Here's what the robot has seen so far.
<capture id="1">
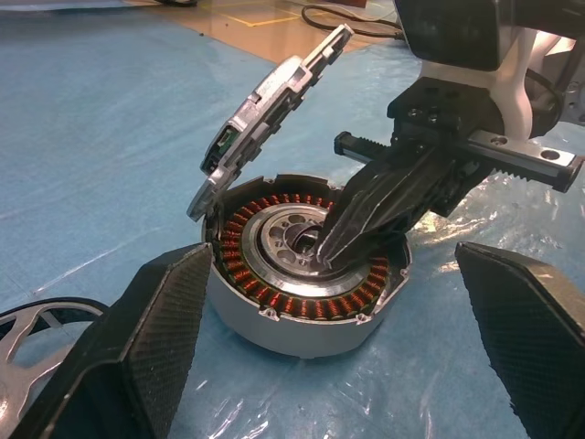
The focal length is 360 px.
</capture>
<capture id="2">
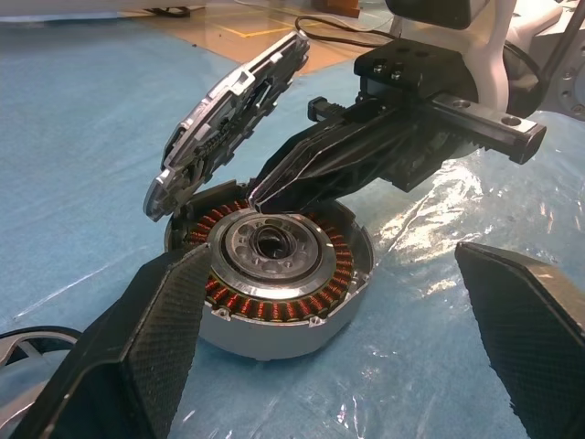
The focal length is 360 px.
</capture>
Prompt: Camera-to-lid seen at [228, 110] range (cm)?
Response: 13.0

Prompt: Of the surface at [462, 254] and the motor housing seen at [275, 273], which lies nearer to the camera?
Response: surface at [462, 254]

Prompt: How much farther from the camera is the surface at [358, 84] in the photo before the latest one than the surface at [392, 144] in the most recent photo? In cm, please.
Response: 29.5

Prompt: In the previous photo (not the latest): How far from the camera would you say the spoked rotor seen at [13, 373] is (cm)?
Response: 10.4

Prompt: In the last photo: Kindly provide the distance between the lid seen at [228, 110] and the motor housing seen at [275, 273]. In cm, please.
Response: 6.8

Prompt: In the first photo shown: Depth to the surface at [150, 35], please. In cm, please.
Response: 46.3

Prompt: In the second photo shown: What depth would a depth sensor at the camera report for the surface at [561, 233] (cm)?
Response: 27.6

